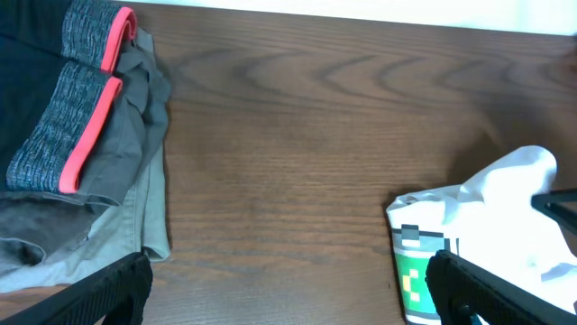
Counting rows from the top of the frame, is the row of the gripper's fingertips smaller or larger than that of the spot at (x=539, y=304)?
Smaller

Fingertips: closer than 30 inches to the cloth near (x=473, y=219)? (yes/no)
Yes

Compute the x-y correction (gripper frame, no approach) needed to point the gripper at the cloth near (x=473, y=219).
Right: 8.4 inches, down: 5.4 inches

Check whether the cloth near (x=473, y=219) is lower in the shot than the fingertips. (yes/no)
No

